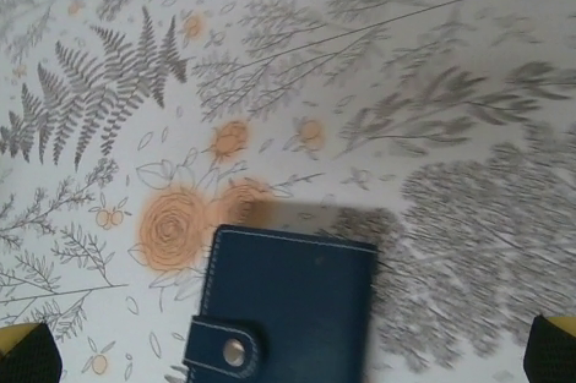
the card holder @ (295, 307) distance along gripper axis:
3 in
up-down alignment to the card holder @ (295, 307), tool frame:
down by 3 in
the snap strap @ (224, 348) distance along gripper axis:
3 in
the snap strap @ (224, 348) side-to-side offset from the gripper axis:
left by 1 in
